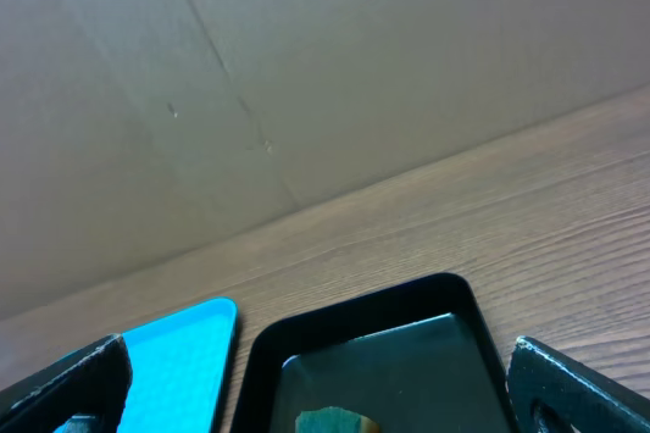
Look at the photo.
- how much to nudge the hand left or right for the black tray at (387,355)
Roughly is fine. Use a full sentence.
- To line the gripper up with the black tray, it needs to move 2 inches to the right.
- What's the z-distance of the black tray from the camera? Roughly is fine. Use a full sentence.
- Relative to the camera, the black tray sits at a depth of 13 inches.
